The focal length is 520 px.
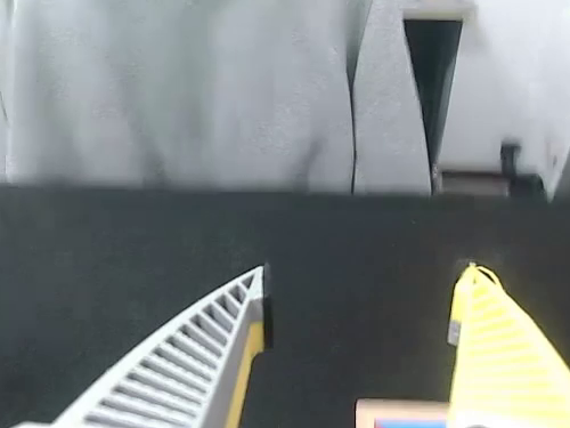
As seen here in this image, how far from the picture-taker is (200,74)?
672 millimetres

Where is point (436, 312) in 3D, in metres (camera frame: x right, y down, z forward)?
(0.119, 0.077, 0.412)

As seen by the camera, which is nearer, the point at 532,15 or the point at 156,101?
the point at 156,101

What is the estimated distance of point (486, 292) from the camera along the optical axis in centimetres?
10.9

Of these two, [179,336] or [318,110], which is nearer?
[179,336]

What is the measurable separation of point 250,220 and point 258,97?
0.228m

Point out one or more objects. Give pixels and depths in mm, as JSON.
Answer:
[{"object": "tray", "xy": [384, 412], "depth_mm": 339}, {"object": "grey cloth", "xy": [174, 78], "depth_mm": 675}]

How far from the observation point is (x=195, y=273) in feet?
1.499

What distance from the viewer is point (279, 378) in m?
0.365

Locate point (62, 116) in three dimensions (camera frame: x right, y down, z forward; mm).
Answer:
(-289, -126, 676)

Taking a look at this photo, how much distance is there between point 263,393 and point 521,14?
1635 millimetres

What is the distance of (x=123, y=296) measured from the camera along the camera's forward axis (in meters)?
0.435

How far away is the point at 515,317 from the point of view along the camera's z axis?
100mm

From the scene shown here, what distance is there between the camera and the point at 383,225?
50.7cm

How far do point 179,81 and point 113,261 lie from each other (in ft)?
0.980

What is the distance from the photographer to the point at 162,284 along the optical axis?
445 mm

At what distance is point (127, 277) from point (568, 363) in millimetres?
348

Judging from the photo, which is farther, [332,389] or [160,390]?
[332,389]
